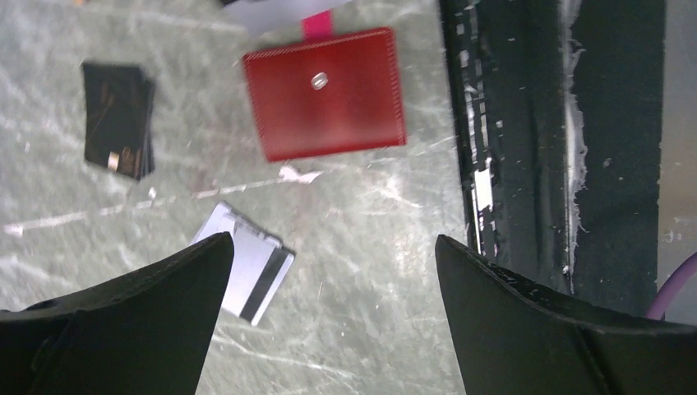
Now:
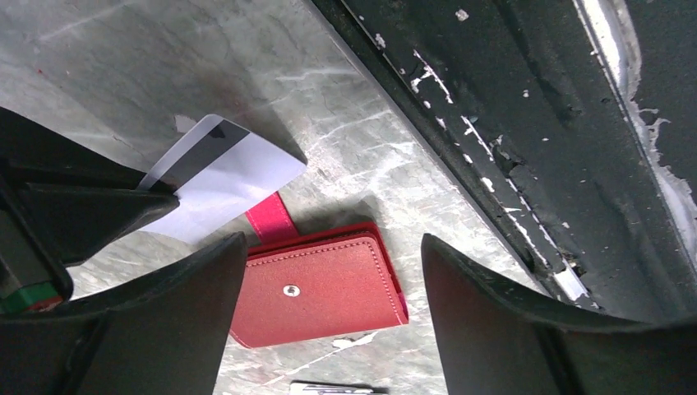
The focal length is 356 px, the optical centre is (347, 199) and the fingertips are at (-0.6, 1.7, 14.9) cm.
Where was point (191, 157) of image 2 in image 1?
out of view
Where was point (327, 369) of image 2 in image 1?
[258, 200]
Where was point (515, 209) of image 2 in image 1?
[473, 89]
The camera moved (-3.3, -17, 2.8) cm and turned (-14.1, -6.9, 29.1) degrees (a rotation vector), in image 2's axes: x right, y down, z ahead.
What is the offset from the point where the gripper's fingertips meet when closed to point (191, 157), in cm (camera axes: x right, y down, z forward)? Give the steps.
Same point in image 1: out of view, so can't triangulate
Depth by eye ≈ 13.7 cm
Right of the camera = (x - centre x) · depth / focal length = (191 - 347) · 13.7 / 356 = -6.0 cm
Down from the camera = (y - centre y) · depth / focal length = (157 - 199) · 13.7 / 356 = -1.6 cm
Offset = (right, down, depth) - fingertips = (-6.0, -1.6, 13.7) - (-0.6, 1.7, 14.9) = (-5.4, -3.3, -1.2) cm
Between the fingers? no
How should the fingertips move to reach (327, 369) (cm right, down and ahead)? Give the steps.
Same point in image 1: (258, 200)
Lens distortion: small
With the camera's turn undone = (258, 200) rotated by (14.1, 6.9, -29.1) degrees = (290, 148)
Shift in y = 148 - 369 = -221 px
Pixels from centre = 148 - 199 = -51 px
Depth = (focal length · move down - pixels from centre · move ahead) / shift = (356 · (-17) - (-51) · 2.8) / (-221) = (-6052 - (-142.8)) / (-221) = -5909.2 / (-221) = 26.7 cm
Right of the camera = (x - centre x) · depth / focal length = (327 - 347) · 26.7 / 356 = -1.5 cm
Down from the camera = (y - centre y) · depth / focal length = (369 - 199) · 26.7 / 356 = 12.8 cm
Offset = (right, down, depth) - fingertips = (-1.5, 12.8, 26.7) - (-0.6, 1.7, 14.9) = (-0.9, 11.1, 11.8) cm
Between the fingers? no
